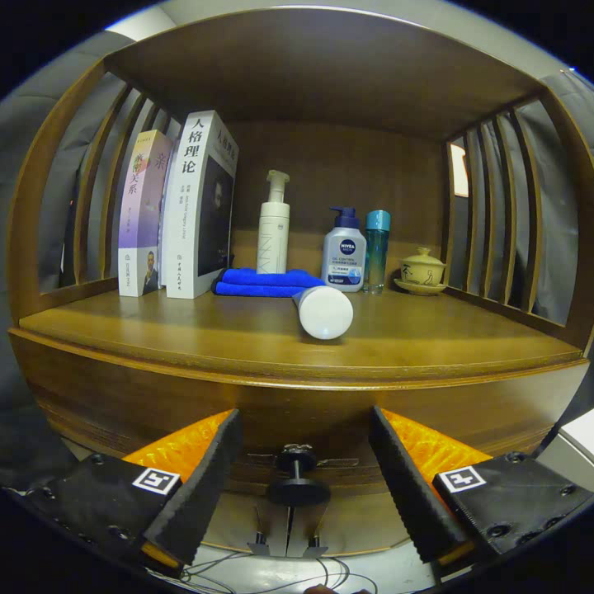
In the real world, how wide is the small white tube near <326, 310>?
3 cm
What distance separates the white pump bottle near <271, 256> from the camera?
36 cm
What is the distance between the camera and the small white tube near <326, 310>?
17 cm
Find the distance between the saucer near <421, 289> and the camera.
39 cm
